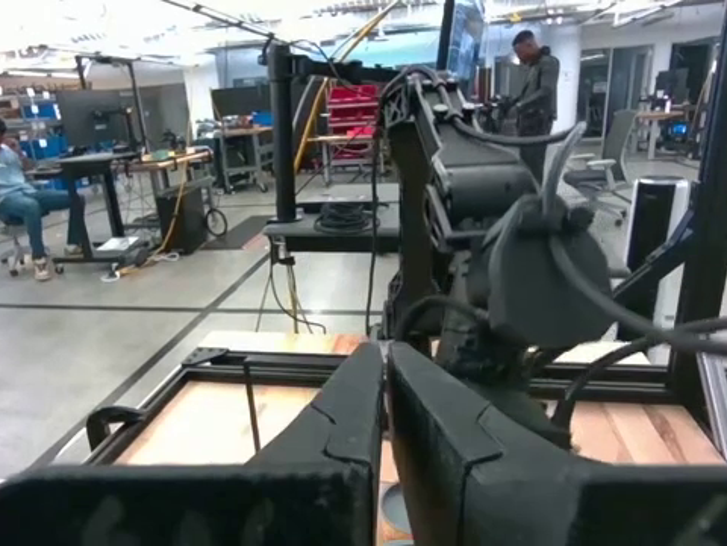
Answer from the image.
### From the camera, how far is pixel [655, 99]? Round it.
211 in

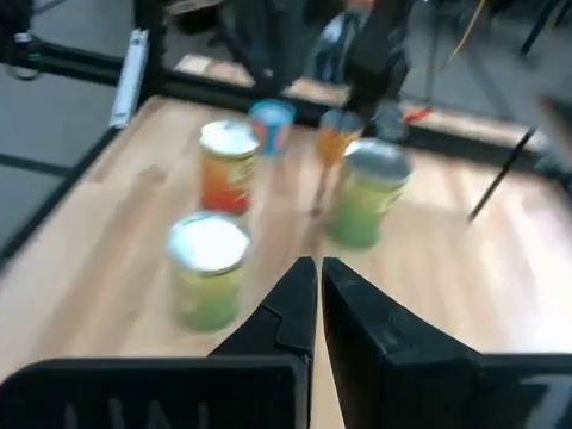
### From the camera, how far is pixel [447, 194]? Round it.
23 in

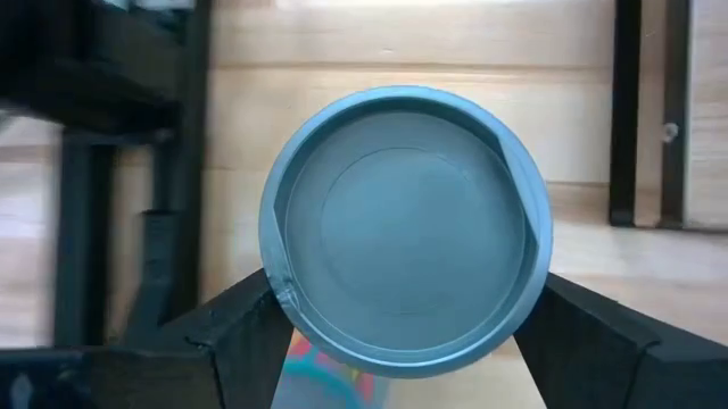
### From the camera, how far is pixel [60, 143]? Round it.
8 in

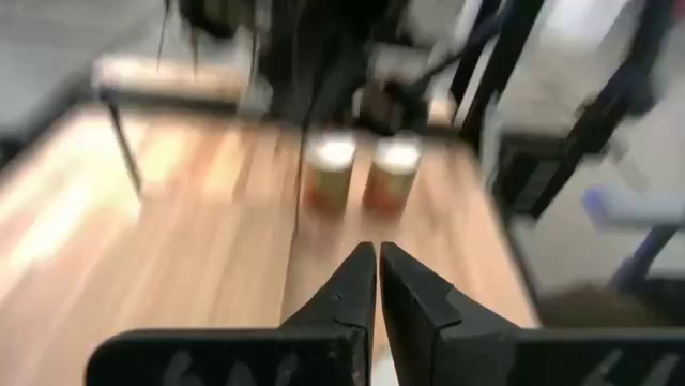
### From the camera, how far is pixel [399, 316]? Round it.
3 in

